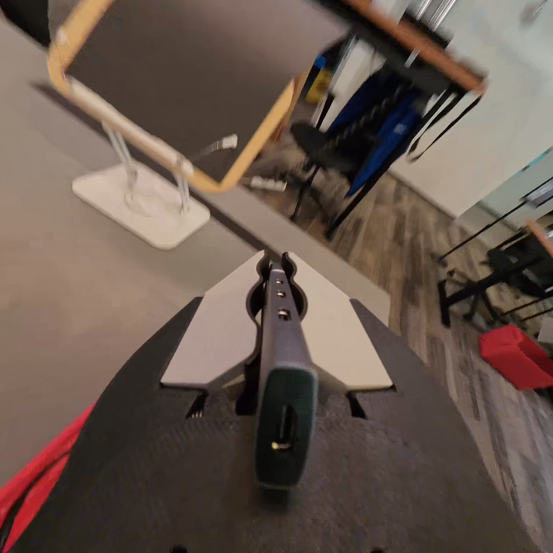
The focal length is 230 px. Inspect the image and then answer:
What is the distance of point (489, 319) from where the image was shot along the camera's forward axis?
2.462 metres

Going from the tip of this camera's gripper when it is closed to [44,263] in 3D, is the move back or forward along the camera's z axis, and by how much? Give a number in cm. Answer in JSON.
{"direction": "forward", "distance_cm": 19.9}

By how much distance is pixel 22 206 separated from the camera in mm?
386

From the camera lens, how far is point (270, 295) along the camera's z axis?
87 millimetres

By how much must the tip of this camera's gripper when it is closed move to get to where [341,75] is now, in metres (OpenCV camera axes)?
(0.873, -2.683, 2.954)

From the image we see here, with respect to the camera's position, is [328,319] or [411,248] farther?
[411,248]

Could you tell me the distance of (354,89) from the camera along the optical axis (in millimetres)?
3292

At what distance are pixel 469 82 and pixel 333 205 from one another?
4.560 feet

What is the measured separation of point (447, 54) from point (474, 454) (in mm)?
1698

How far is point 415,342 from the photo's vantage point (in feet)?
5.664

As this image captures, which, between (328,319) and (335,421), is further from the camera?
(328,319)

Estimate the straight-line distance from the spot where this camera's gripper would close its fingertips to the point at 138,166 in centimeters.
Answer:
56.9

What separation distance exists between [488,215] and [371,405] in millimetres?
5939

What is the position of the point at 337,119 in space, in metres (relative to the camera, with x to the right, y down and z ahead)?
(0.493, -1.273, 1.880)

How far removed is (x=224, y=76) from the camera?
0.362 meters

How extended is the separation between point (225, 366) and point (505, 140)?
493.4 centimetres

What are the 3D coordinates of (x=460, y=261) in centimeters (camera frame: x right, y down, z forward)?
(246.5, -20.7, 310.9)

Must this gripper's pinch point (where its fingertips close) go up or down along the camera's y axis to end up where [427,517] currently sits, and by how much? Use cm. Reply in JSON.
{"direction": "down", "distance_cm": 5.6}

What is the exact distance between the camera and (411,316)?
190.1cm

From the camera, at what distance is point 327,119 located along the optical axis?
354.1cm

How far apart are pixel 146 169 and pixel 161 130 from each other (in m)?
0.255

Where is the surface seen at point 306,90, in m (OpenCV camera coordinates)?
(0.604, -3.808, 4.744)

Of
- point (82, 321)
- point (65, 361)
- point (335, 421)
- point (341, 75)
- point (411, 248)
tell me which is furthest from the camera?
point (341, 75)

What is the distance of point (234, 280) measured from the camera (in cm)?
10.5

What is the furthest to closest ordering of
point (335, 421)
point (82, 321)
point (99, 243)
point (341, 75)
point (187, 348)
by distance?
point (341, 75) > point (99, 243) > point (82, 321) > point (187, 348) > point (335, 421)

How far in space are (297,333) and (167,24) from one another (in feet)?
1.737
